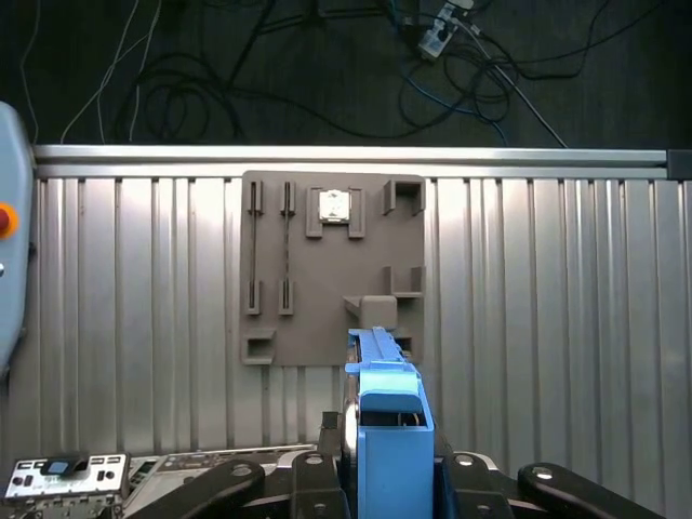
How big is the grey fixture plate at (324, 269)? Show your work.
Actual size ≈ 21.4 cm
Opposite edges: (330, 365), (334, 173)
Size in pixels = sqrt((334 - 330)^2 + (365 - 173)^2) = 192 px
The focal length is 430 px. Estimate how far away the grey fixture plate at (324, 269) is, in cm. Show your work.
Depth = focal length * actual size / size in pixels = 430 * 21.4 / 192 = 47.9 cm
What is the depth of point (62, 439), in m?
0.457
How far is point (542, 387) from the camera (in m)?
0.500
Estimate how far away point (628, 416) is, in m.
0.507
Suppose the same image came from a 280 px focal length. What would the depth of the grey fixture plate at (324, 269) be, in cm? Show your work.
Depth = focal length * actual size / size in pixels = 280 * 21.4 / 192 = 31.2 cm
